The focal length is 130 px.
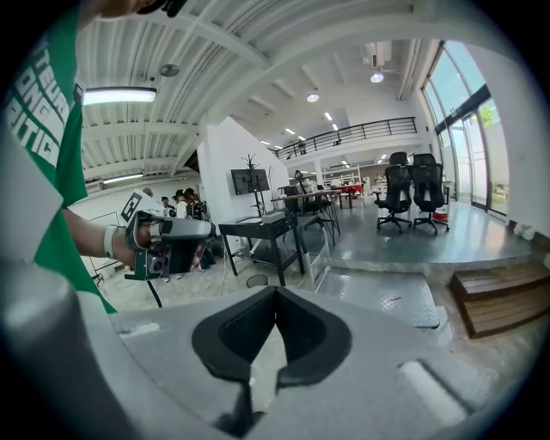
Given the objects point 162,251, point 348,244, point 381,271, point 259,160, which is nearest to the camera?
point 162,251

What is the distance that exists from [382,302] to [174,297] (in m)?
2.521

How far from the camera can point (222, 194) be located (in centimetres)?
223.1

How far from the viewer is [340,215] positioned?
10.705 ft

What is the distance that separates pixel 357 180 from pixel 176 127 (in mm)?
7314

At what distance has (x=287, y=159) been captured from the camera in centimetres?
689.9

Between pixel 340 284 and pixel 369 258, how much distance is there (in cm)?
47.5

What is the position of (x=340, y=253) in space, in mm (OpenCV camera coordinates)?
(783, 382, 1481)

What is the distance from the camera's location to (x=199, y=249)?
0.677 feet

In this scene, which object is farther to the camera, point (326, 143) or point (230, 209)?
point (326, 143)

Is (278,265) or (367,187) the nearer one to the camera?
(278,265)

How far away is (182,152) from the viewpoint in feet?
8.808

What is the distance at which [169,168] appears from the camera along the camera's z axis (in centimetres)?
364.1

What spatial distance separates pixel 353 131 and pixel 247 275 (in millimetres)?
7444

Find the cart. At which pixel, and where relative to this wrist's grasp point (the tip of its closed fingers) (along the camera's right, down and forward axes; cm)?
[381, 297], offset (88.1, 57.1, 71.0)

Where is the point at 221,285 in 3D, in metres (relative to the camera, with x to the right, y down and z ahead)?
(-0.820, 0.928, 1.723)

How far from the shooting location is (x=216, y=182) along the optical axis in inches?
83.47

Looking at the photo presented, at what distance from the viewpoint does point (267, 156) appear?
177.21 inches
